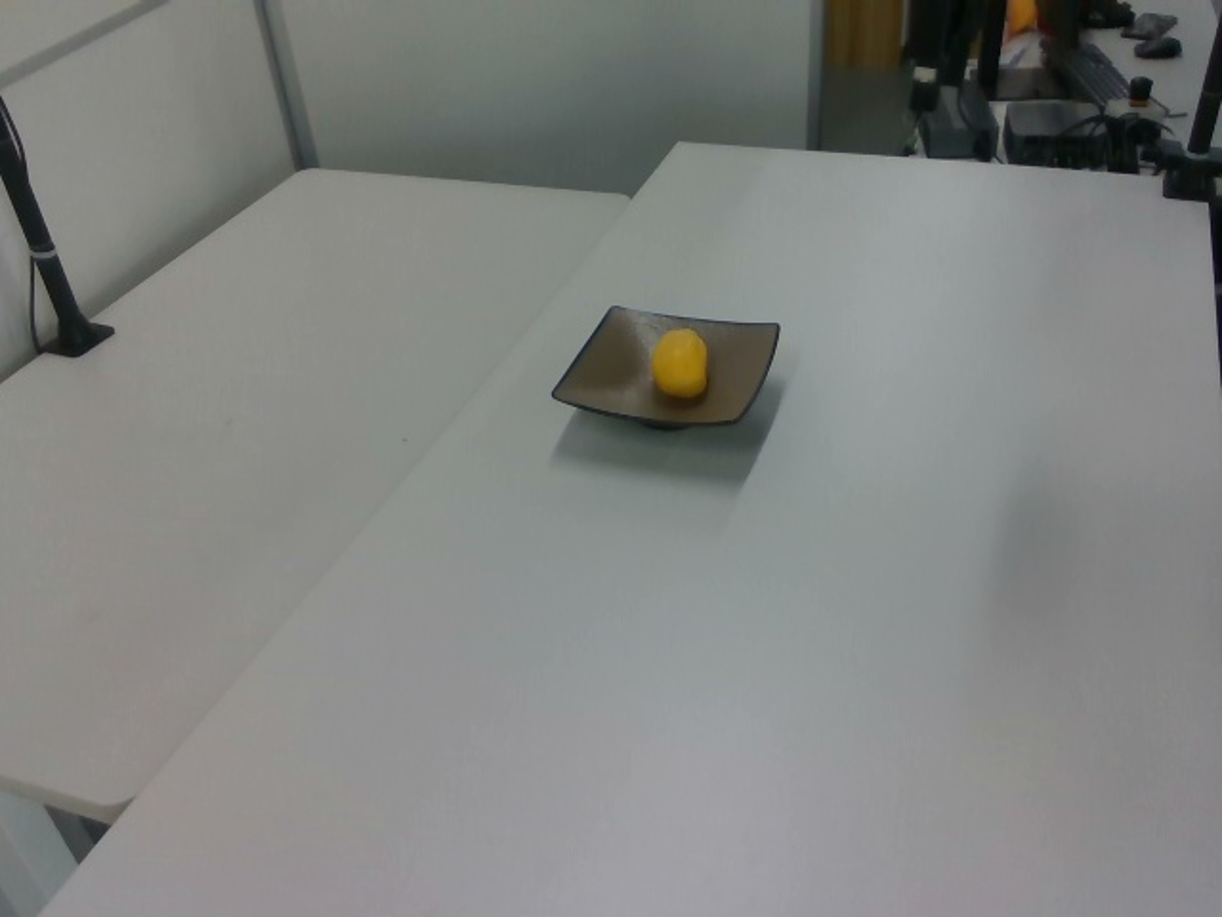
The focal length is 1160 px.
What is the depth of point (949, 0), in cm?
91.0
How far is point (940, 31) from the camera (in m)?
0.919
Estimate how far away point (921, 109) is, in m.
0.978
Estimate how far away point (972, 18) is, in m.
0.995
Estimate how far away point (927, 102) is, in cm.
96.5
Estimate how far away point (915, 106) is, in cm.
97.8
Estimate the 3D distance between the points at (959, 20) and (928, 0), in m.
0.044
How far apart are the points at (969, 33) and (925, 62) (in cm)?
11.1
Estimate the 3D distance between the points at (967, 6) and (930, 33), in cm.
3.4
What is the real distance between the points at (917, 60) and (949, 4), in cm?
4.7
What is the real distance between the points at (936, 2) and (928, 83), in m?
0.066
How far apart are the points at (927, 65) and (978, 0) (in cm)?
8.3
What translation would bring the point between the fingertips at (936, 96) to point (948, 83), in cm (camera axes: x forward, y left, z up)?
3.2, -1.9, 2.2
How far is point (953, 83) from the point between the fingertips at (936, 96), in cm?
4.4
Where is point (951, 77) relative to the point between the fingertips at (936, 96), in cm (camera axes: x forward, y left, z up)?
2.8, -2.2, 2.6
